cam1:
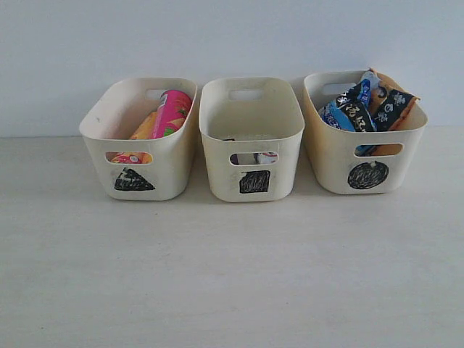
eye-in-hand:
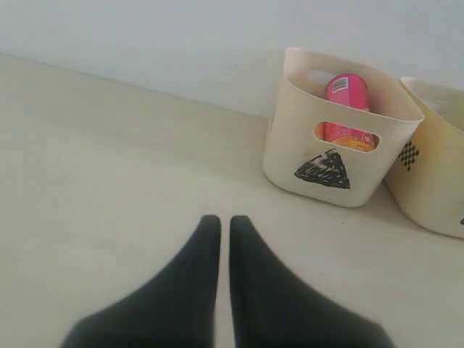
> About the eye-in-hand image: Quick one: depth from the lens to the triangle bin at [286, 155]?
approximately 18.2 inches
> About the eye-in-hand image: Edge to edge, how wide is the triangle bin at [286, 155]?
approximately 6.5 inches
